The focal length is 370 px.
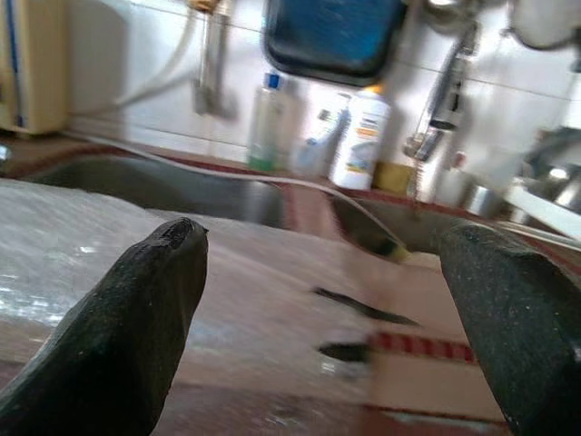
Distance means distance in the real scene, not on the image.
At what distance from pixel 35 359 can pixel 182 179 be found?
2.330 feet

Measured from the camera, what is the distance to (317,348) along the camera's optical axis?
295mm

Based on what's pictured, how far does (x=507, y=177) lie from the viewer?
784mm

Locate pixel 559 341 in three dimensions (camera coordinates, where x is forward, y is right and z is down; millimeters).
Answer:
(60, 45, 22)

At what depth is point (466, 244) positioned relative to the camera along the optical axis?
9.1 centimetres

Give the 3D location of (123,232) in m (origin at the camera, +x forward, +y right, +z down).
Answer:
(0.352, -0.161, 0.021)

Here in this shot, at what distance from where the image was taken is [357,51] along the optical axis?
0.68 meters

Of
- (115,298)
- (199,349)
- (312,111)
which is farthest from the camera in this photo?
(312,111)

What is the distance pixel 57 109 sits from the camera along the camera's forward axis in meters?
0.70

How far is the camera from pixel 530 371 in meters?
0.07

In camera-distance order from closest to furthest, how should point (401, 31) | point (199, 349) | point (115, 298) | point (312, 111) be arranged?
1. point (115, 298)
2. point (199, 349)
3. point (401, 31)
4. point (312, 111)

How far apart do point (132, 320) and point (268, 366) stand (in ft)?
0.84

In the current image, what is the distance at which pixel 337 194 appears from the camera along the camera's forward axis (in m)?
0.74

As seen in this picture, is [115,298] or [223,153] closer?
[115,298]

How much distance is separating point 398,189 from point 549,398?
808 mm

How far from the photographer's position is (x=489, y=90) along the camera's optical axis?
797 millimetres

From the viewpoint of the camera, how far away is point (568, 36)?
2.437 ft

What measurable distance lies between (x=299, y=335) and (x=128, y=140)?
67.2cm

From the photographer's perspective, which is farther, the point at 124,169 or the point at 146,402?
the point at 124,169

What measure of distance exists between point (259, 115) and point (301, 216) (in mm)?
272

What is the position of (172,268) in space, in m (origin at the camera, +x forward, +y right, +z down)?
(0.076, -0.025, 0.012)

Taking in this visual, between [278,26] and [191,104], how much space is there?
24.3 cm

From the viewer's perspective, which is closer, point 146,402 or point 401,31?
point 146,402
